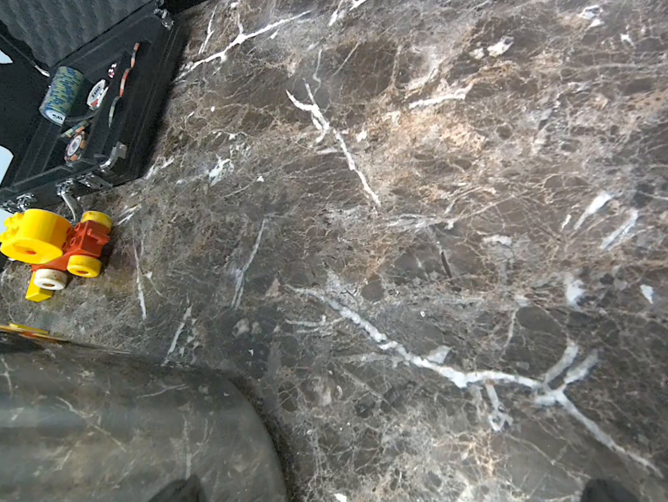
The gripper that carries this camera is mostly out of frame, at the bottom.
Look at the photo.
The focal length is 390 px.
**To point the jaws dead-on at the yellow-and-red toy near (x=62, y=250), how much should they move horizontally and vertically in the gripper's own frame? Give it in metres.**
left: 0.329 m, down: 0.068 m

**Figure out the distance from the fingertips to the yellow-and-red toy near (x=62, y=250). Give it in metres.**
0.447 m

